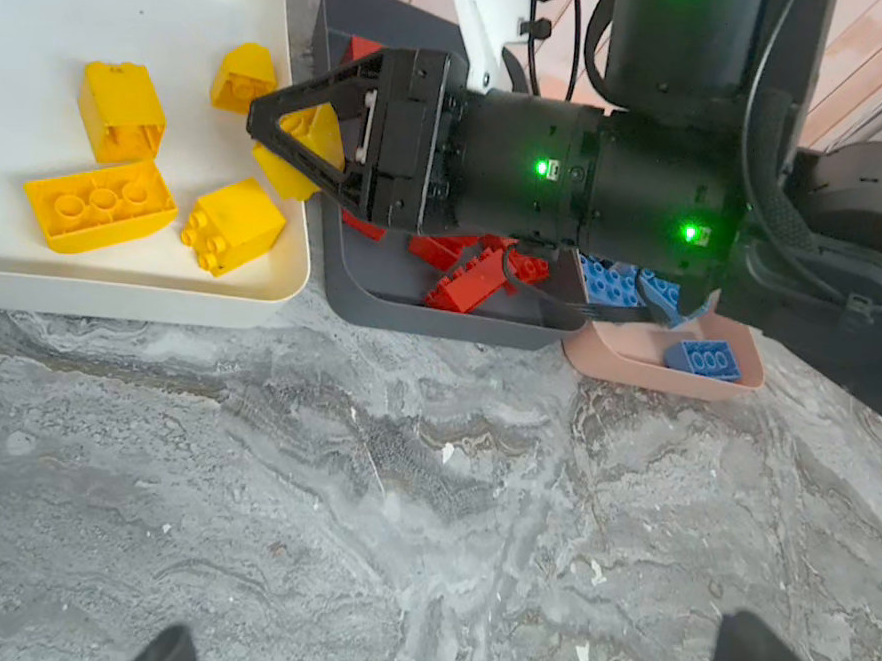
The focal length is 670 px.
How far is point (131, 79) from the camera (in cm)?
37.1
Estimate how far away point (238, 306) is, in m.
0.34
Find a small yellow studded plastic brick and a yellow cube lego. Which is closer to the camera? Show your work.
Small yellow studded plastic brick: pixel (247, 75), depth ~ 42.3 cm
Yellow cube lego: pixel (233, 225), depth ~ 36.4 cm
Compare the depths: 36.4 < 42.3
Closer: yellow cube lego
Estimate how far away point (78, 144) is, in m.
0.37
